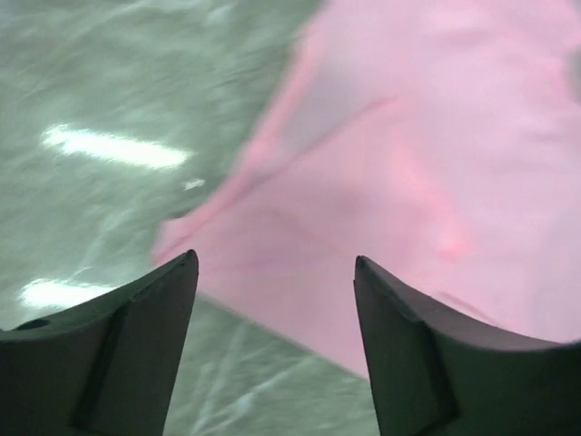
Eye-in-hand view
The pink cloth at x=436, y=136 is positioned to the gripper's right.
Counting only the direction the gripper points, the pink cloth at x=436, y=136 is ahead of the jaw tips by 16.9 cm.
